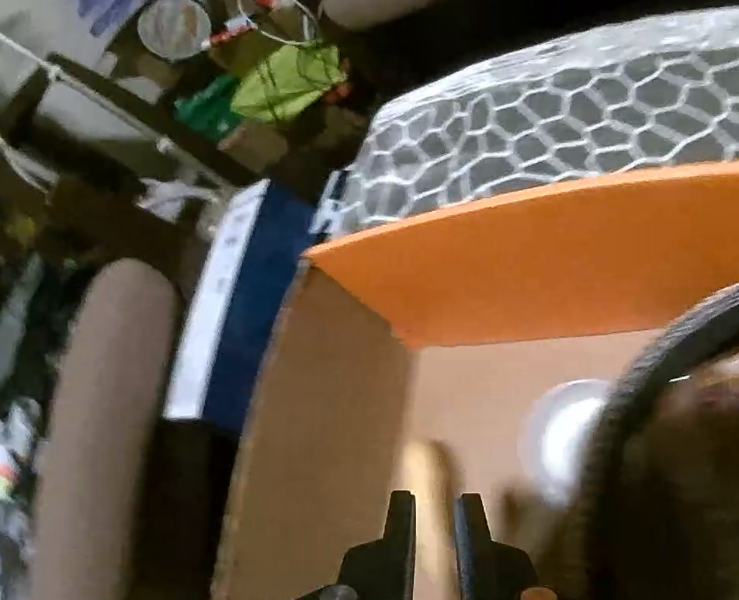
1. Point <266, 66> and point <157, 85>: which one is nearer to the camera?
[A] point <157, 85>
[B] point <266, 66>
[B]
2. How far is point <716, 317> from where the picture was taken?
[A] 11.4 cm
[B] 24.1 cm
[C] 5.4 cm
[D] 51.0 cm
[A]
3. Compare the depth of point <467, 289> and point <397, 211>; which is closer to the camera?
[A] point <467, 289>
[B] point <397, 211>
[A]
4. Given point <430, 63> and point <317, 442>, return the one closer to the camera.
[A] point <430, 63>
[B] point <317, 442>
[B]
